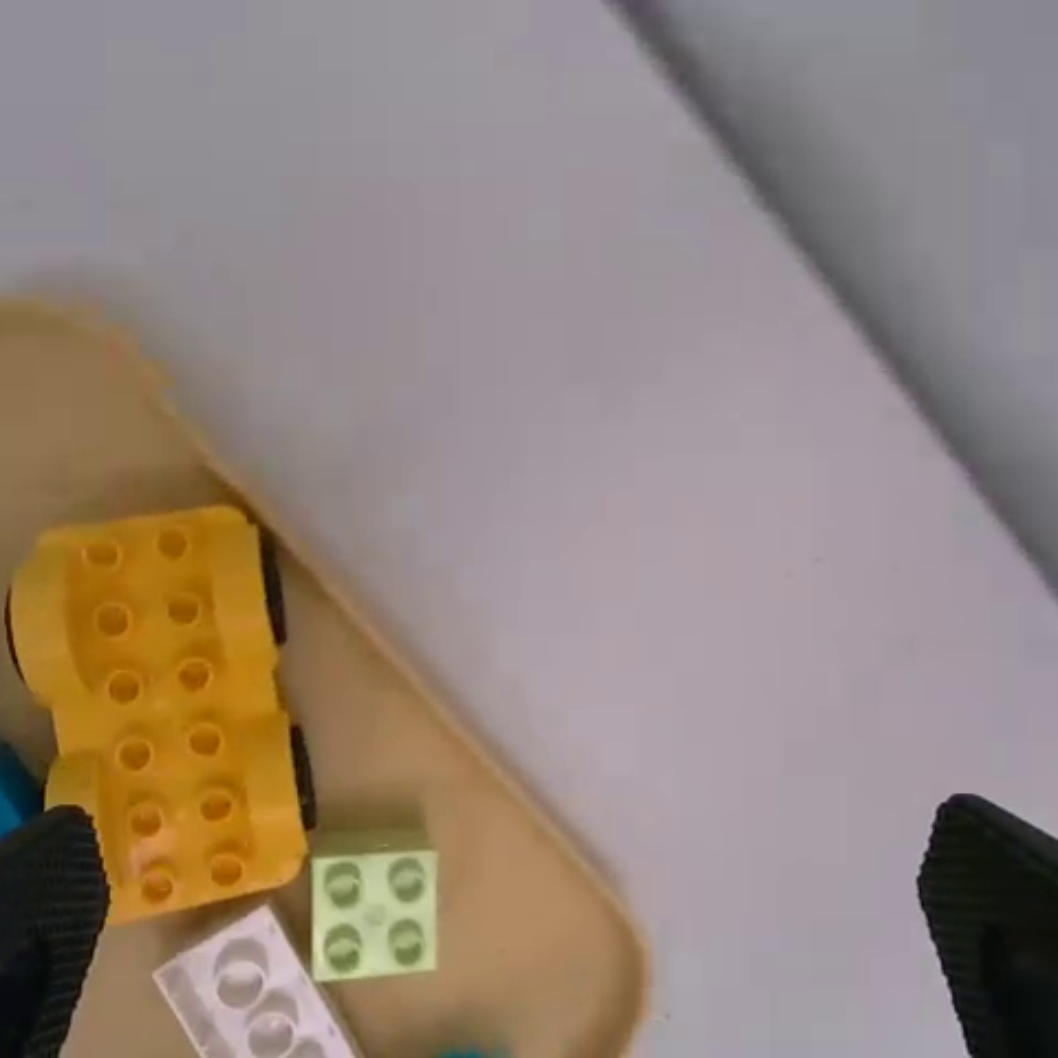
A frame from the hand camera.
true width of the light green block @ (378, 909) (m) = 0.033
the white block @ (256, 995) depth estimate (m) = 0.222
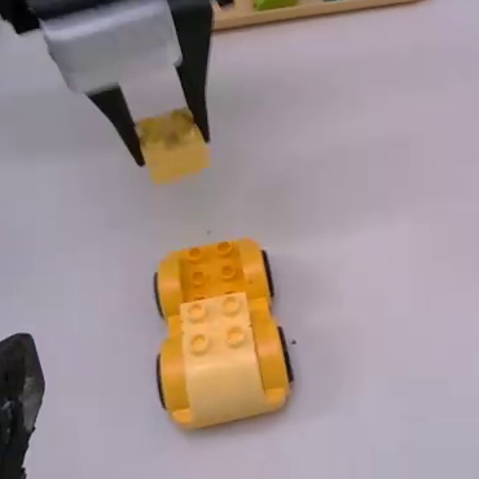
true width of the paler yellow block @ (219, 356) (m) = 0.054
the paler yellow block @ (219, 356) depth estimate (m) = 0.220
